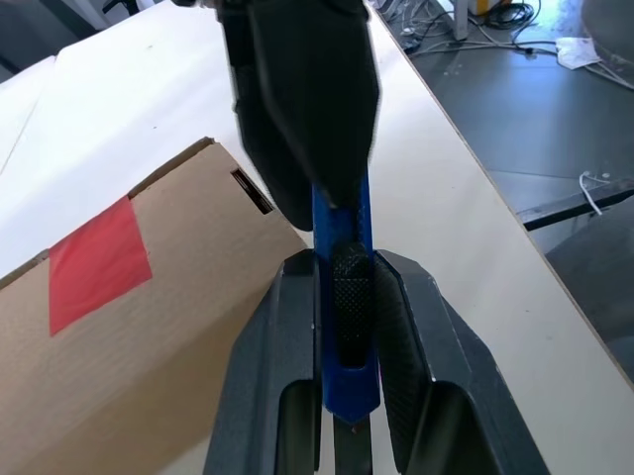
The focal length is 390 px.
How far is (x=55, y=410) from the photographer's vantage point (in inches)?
4.29

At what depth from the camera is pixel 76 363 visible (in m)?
0.116

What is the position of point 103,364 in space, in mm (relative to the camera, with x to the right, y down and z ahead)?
(-62, 37, 113)

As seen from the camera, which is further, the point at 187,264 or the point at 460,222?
the point at 460,222

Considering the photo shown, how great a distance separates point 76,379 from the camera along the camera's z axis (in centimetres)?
11.3

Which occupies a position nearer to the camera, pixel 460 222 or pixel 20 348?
pixel 20 348

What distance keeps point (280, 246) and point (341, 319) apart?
3.8 cm

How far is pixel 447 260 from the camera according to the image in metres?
0.209

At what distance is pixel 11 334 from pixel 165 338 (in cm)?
6.3

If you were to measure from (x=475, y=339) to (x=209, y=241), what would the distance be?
8.7cm

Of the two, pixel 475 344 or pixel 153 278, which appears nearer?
pixel 475 344

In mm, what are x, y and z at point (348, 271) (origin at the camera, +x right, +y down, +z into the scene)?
(7, 7, 90)

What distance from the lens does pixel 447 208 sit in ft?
0.752

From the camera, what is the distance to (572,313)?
172mm

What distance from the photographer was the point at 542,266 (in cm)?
18.9

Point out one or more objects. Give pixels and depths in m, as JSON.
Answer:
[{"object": "blue cutter", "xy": [346, 298], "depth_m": 0.089}]

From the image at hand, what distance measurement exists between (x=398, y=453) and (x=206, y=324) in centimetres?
6.3

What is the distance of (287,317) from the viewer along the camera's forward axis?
67 mm
